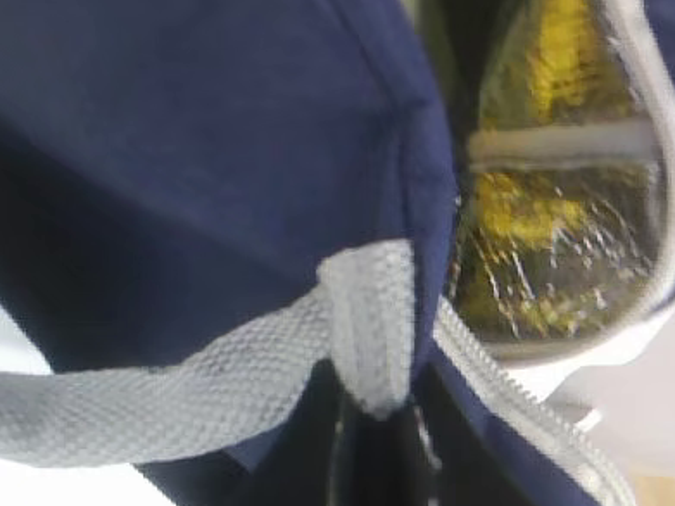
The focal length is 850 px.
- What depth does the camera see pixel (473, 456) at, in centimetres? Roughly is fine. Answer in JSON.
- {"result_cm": 9}
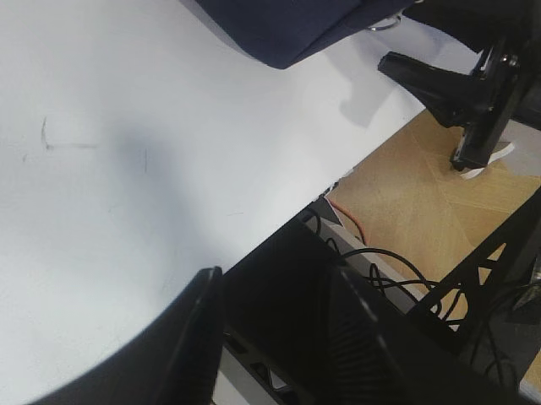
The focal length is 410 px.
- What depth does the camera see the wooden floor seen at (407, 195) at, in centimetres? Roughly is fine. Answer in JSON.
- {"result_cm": 142}
